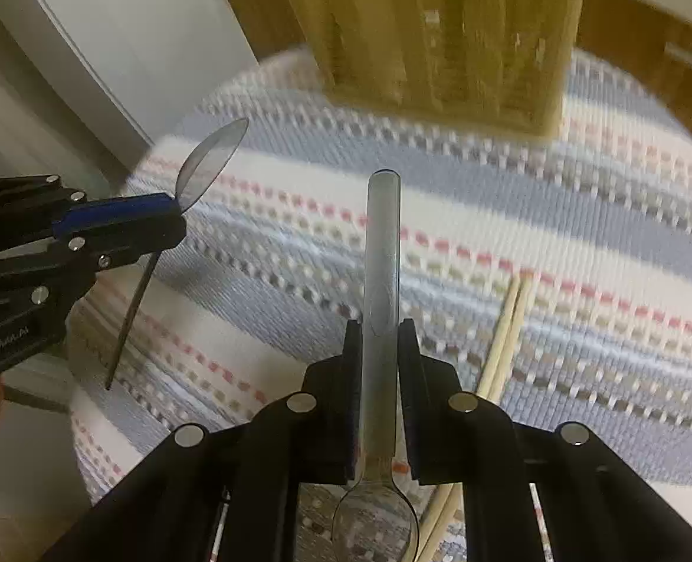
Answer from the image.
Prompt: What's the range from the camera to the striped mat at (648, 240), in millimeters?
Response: 161

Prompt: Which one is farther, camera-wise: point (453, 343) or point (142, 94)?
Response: point (142, 94)

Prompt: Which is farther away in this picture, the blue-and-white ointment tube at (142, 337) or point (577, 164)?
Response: No blue-and-white ointment tube in this image.

